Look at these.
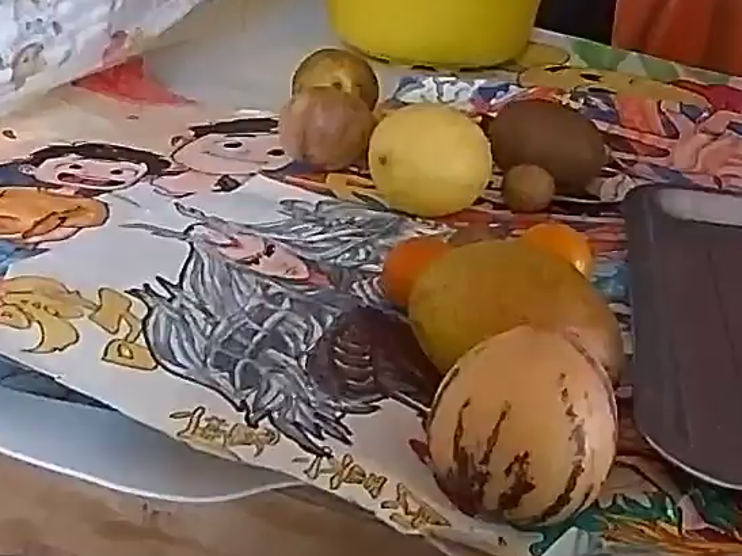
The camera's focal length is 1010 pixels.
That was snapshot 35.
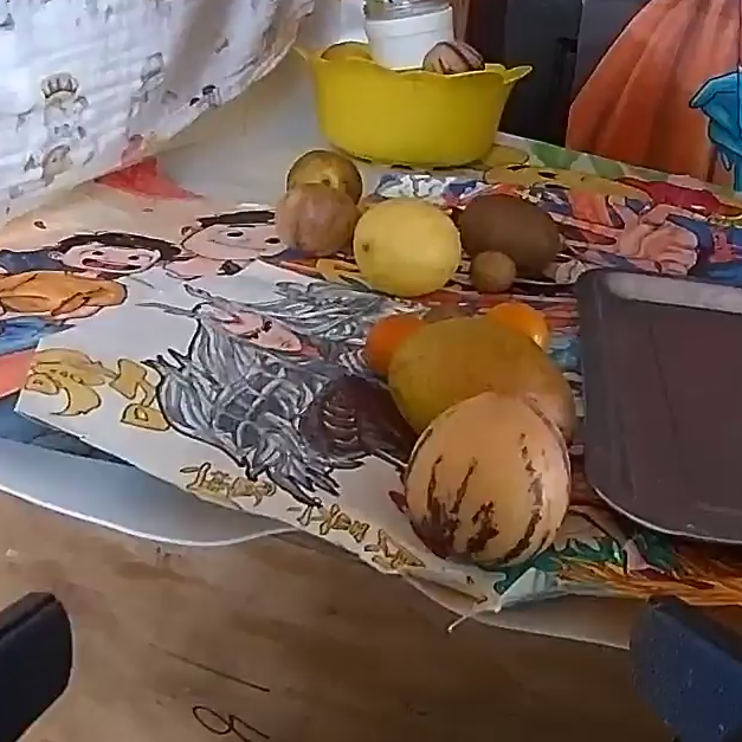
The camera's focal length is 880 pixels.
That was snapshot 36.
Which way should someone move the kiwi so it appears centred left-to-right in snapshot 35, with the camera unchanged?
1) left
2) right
1
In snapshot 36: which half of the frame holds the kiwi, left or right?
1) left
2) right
2
